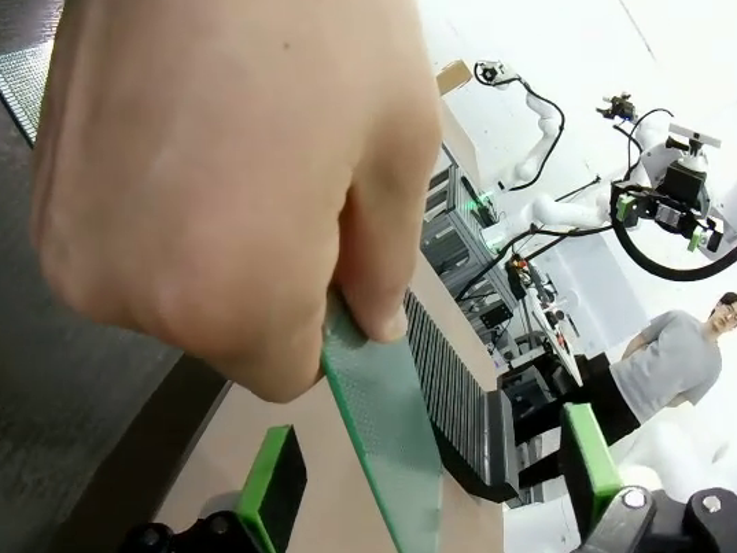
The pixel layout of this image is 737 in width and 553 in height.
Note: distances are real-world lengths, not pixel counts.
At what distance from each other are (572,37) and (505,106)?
75.9 cm

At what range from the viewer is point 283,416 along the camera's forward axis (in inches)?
13.51

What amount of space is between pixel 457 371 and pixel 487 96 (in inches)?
130.75

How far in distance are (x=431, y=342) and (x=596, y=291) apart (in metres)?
1.911

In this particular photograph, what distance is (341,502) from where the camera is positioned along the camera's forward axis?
1.124 ft

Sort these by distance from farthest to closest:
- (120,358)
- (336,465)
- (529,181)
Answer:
(529,181), (336,465), (120,358)

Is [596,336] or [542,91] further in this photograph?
[542,91]

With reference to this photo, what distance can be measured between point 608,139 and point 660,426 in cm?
332.3

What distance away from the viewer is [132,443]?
0.229 metres

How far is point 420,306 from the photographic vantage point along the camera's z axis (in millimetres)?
629

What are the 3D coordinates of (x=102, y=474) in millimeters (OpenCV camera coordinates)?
(-130, 94, 204)

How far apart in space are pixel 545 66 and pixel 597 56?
42.4 cm

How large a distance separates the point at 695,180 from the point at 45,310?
676mm

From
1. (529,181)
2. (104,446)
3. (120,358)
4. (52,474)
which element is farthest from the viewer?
(529,181)

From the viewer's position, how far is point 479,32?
130.08 inches

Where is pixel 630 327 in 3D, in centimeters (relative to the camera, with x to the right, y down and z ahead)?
(123.0, 23.4, 211.0)

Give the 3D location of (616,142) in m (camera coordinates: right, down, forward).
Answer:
(1.943, -1.069, 3.485)

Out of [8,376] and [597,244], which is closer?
[8,376]

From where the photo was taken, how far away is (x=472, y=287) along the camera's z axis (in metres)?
2.385

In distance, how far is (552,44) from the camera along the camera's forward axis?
3.248 meters

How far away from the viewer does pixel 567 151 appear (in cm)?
360.2

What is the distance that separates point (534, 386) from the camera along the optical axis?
318.4cm

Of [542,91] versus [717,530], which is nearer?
[717,530]
